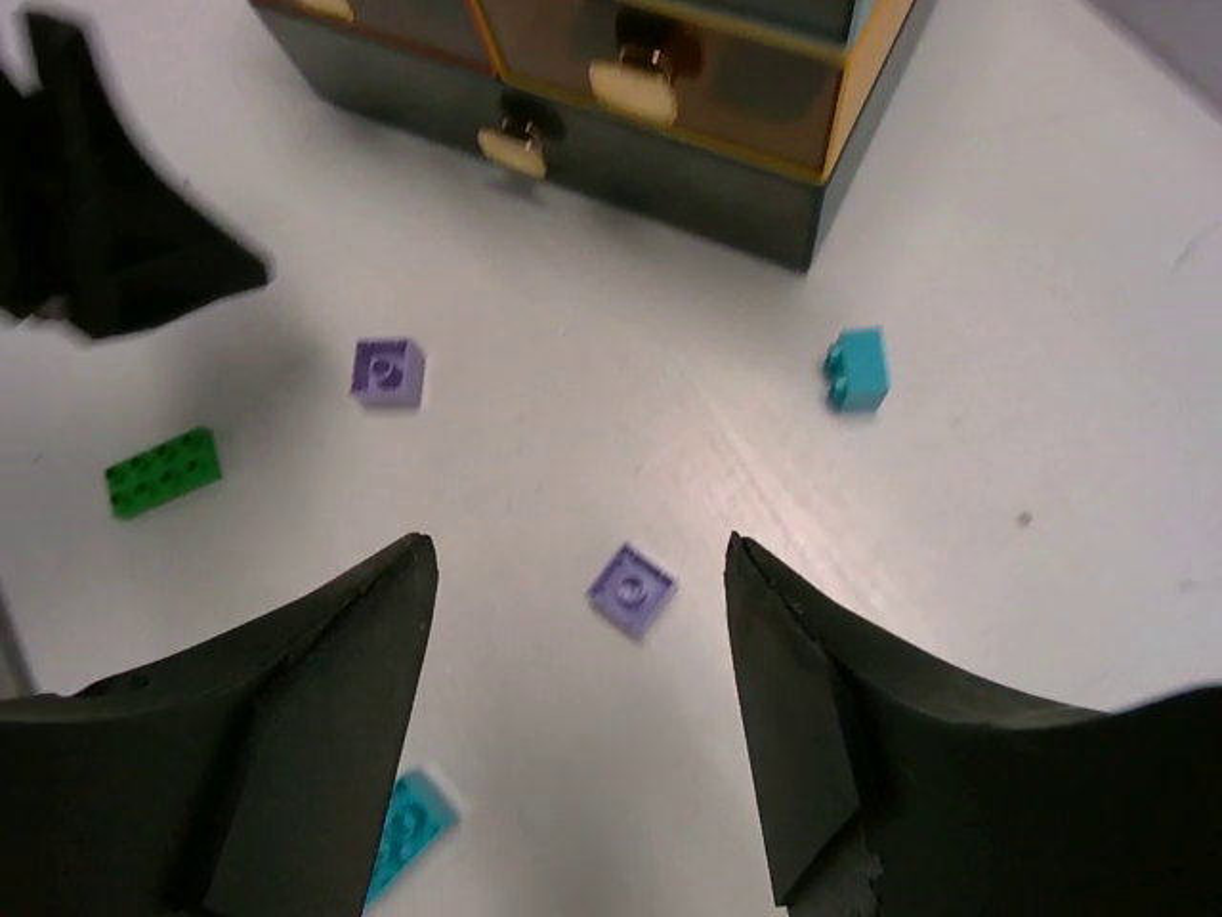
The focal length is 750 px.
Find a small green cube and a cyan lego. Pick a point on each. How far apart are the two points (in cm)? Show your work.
Small green cube: at (180, 467), depth ≈ 41.9 cm
Cyan lego: at (854, 367), depth ≈ 35.2 cm
Gap in the image plane ≈ 36.1 cm
Depth gap = 41.9 - 35.2 = 6.7 cm
Straight-line distance = sqrt(gap in the image plane^2 + depth gap^2) = sqrt(36.1^2 + 6.7^2) = 36.7 cm
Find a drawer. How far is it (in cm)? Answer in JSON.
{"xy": [451, 42], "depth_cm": 34.7}
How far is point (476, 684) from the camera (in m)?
0.374
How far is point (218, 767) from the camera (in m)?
0.068
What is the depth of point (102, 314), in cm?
25.4
